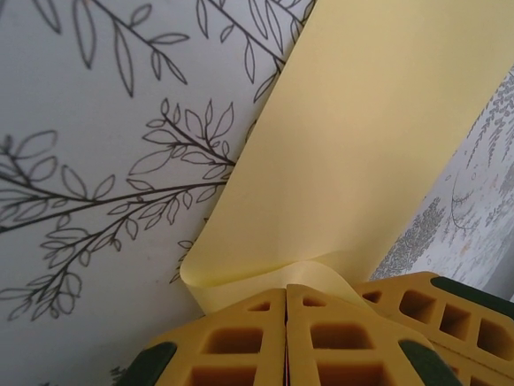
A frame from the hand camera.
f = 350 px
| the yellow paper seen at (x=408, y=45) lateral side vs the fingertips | right |
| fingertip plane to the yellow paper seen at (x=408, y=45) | 2 cm |
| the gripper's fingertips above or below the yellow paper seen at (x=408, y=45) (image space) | below |
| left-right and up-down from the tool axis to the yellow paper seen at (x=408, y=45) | 3 cm to the right and 6 cm up |
